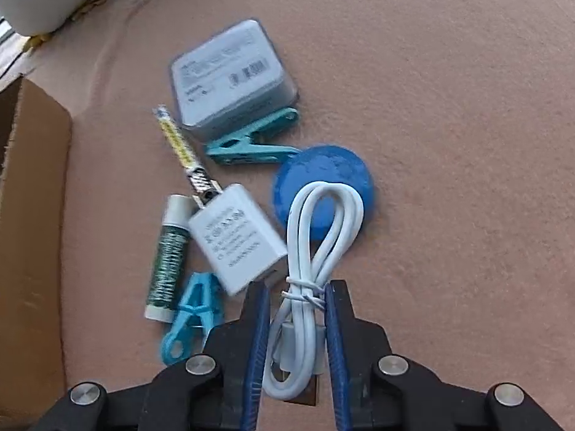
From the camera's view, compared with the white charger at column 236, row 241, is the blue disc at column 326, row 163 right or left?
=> Right
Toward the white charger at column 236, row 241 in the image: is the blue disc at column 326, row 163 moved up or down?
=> Down
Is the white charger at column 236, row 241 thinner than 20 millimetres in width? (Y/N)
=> N
